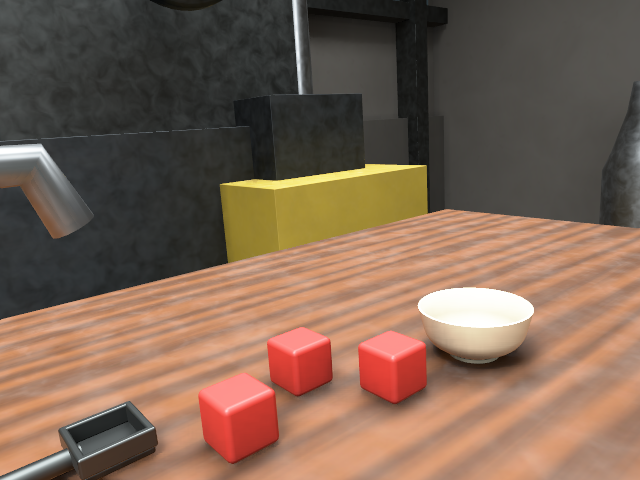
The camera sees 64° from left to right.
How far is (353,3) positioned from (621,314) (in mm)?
3385

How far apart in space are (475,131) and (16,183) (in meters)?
4.308

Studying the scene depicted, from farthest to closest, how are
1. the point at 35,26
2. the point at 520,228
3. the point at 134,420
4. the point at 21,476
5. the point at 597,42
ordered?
the point at 597,42 > the point at 35,26 > the point at 520,228 > the point at 134,420 > the point at 21,476

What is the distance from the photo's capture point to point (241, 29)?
2.050m

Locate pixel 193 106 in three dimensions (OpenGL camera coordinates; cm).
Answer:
(-48.9, 51.6, -196.2)

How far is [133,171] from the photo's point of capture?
5.411 feet

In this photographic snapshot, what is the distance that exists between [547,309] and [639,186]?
7.725ft

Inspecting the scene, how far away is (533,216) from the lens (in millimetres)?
3910

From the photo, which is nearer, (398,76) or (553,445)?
(553,445)

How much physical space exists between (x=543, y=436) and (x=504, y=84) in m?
3.960

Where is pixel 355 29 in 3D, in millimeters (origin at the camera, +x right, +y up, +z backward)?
(261, 1550, -3737)

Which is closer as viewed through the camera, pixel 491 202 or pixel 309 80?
pixel 309 80

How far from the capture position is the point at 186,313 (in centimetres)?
68.3

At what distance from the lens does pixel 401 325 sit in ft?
1.954

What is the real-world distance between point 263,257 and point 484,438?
631mm

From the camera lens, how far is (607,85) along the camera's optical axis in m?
3.342

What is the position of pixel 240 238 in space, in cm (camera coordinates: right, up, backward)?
(-28.4, 0.5, -181.2)

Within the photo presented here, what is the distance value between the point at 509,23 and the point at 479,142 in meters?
0.901

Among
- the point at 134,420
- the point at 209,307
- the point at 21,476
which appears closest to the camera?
the point at 21,476

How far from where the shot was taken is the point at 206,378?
1.635ft

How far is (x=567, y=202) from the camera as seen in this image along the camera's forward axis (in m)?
3.689

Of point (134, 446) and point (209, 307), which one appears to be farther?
point (209, 307)

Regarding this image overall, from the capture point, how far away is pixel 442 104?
4351 mm
